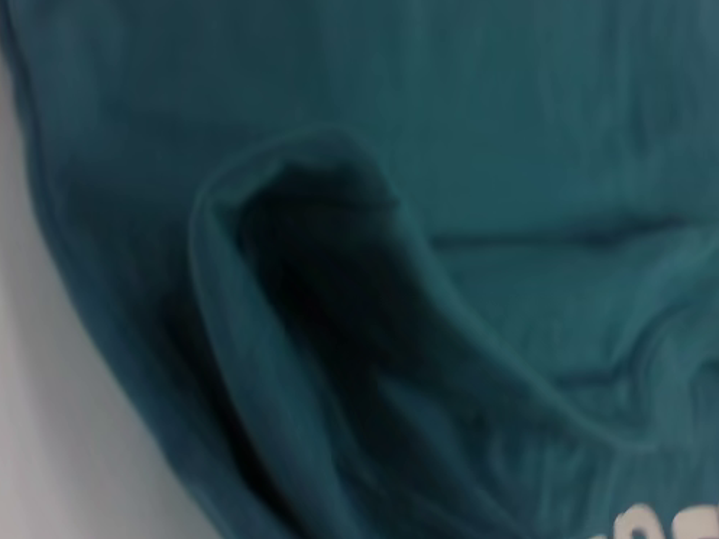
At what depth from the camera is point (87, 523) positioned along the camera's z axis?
192 mm

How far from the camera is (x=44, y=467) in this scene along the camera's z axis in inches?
7.40

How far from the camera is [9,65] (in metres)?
0.202

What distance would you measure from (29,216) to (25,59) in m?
0.037

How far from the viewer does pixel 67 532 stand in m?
0.188

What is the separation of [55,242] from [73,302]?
0.014 m

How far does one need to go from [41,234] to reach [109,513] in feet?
0.209

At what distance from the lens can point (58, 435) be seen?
0.628 feet

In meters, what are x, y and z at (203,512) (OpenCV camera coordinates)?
(-0.037, 0.058, 0.210)

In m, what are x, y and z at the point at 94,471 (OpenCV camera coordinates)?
(-0.058, 0.045, 0.195)

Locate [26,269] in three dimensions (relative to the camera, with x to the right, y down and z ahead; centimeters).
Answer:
(-7.3, 0.0, 19.5)

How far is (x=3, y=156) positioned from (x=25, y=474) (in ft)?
0.227

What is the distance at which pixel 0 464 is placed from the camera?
0.182 metres

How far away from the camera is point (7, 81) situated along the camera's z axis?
201mm

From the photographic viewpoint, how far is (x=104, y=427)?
0.652ft

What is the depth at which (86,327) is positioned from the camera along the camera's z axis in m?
0.200
